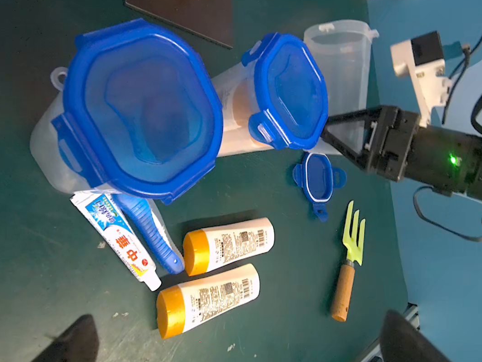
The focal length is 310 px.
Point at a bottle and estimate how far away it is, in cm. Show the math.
Location: (229, 242)
Endpoints: (223, 226), (233, 261)
Span in the image = √((233 − 223)² + (261 − 226)²) = 36 px
Physical span ≈ 3.7 cm
Distance from the camera = focal length × physical span ÷ span in the image = 310 × 3.7 ÷ 36 = 31.9 cm
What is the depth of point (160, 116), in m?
0.165
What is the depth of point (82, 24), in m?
0.275
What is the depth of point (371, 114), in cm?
30.2
